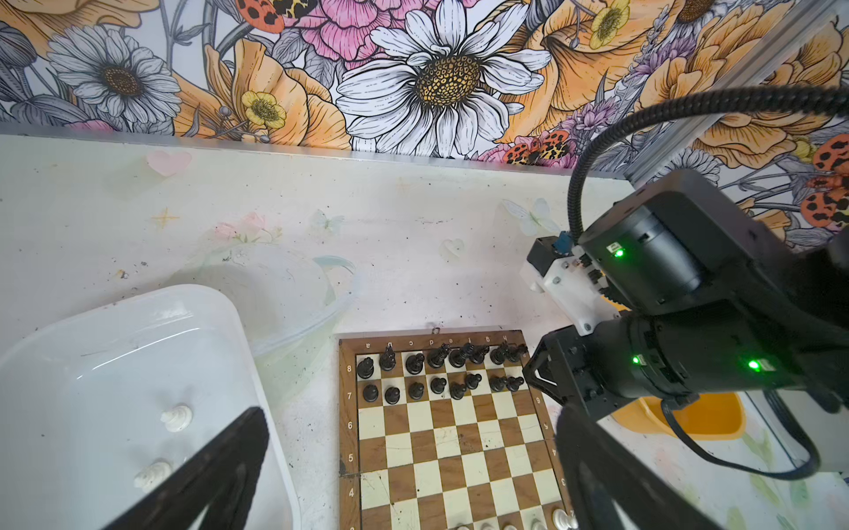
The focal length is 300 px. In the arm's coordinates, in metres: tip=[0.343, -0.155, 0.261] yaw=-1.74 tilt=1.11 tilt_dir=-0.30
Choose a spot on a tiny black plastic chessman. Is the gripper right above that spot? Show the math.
Tiny black plastic chessman: at (414, 361)
Going straight down, the gripper lands at: (348, 468)
Error right in the image ≈ 0.058 m
Error up in the image ≈ 0.090 m
Image right, in the arm's axes = (cos(yaw), sin(yaw)) = (cos(-1.74), sin(-1.74)) = (-0.168, -0.986)
Image up, in the arm's axes = (-sin(yaw), cos(yaw)) = (0.986, -0.168)
Move = error right × image right + error up × image up = 0.058 × (-0.168, -0.986) + 0.090 × (0.986, -0.168) = (0.079, -0.072) m
Goal = tip + move = (0.343, -0.155) + (0.079, -0.072) = (0.422, -0.227) m
Distance to move = √(0.079² + (-0.072)²) = 0.107 m
Lined up (within 0.02 m)? 0.107 ≥ 0.02, so no
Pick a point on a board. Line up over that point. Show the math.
Board: at (443, 462)
Going straight down, the gripper lands at: (348, 468)
Error right in the image ≈ 0.093 m
Error up in the image ≈ 0.006 m
Image right, in the arm's axes = (cos(yaw), sin(yaw)) = (cos(-1.74), sin(-1.74)) = (-0.168, -0.986)
Image up, in the arm's axes = (-sin(yaw), cos(yaw)) = (0.986, -0.168)
Move = error right × image right + error up × image up = 0.093 × (-0.168, -0.986) + 0.006 × (0.986, -0.168) = (-0.010, -0.093) m
Goal = tip + move = (0.343, -0.155) + (-0.010, -0.093) = (0.333, -0.248) m
Distance to move = √((-0.010)² + (-0.093)²) = 0.094 m
Lined up before the move (within 0.02 m)? 0.094 ≥ 0.02, so no
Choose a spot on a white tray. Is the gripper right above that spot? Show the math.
White tray: at (93, 378)
Going straight down, the gripper lands at: (348, 468)
Error right in the image ≈ -0.234 m
Error up in the image ≈ 0.063 m
Image right, in the arm's axes = (cos(yaw), sin(yaw)) = (cos(-1.74), sin(-1.74)) = (-0.168, -0.986)
Image up, in the arm's axes = (-sin(yaw), cos(yaw)) = (0.986, -0.168)
Move = error right × image right + error up × image up = -0.234 × (-0.168, -0.986) + 0.063 × (0.986, -0.168) = (0.101, 0.220) m
Goal = tip + move = (0.343, -0.155) + (0.101, 0.220) = (0.444, 0.065) m
Distance to move = √(0.101² + 0.220²) = 0.242 m
Lined up (within 0.02 m)? 0.242 ≥ 0.02, so no
